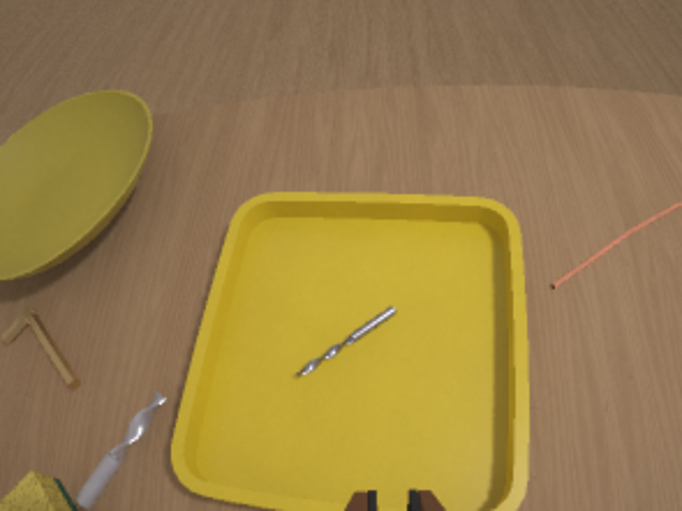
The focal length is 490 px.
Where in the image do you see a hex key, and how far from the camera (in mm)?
(45, 343), 270 mm

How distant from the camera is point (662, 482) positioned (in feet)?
0.613

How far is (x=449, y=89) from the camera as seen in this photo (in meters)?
0.359

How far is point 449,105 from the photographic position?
1.143ft

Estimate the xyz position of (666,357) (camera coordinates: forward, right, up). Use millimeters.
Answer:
(222, 180, -53)

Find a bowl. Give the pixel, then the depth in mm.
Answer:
[54,186], 360 mm

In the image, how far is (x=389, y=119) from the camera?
347 millimetres

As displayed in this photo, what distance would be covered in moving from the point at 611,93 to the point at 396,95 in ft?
0.587

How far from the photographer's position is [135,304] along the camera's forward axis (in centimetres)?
28.6

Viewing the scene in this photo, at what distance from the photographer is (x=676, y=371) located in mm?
217

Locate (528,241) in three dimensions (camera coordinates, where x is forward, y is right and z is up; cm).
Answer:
(27.4, 11.1, 0.9)

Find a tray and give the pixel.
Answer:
[380, 384]

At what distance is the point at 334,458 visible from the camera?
0.218 m

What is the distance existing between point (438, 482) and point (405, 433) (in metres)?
0.029

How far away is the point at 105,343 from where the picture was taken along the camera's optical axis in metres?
0.273
